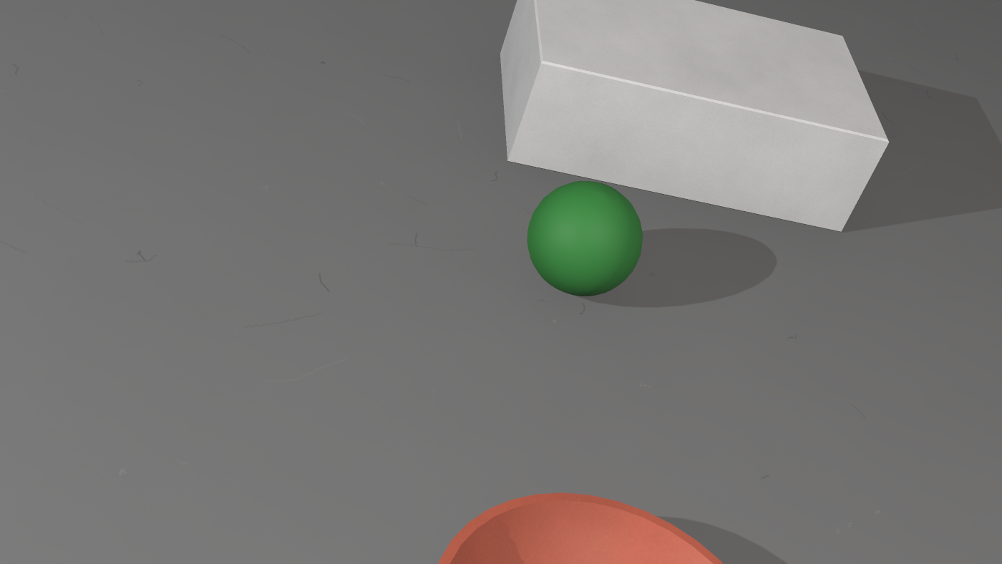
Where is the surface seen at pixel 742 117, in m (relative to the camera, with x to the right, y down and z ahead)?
(0.099, -0.067, 0.589)

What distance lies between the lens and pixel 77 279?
475 millimetres

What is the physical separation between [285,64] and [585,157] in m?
0.133

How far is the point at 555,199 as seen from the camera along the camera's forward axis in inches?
20.60

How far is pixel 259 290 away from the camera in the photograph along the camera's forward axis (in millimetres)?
496

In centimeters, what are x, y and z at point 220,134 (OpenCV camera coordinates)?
(-10.9, -5.7, 55.9)

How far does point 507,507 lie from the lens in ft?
1.384

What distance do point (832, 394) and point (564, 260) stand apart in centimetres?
11.5

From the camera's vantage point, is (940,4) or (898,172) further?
(940,4)

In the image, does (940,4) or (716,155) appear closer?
(716,155)

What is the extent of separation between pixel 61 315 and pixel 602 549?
7.34 inches

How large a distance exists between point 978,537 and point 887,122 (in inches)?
11.07

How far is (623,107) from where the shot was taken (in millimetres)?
584

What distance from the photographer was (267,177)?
0.546 metres

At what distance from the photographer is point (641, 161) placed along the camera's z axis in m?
0.601

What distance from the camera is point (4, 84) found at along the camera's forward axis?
54.5 cm

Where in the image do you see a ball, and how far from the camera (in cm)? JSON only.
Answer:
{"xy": [585, 238], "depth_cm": 51.3}

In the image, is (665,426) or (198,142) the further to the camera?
(198,142)
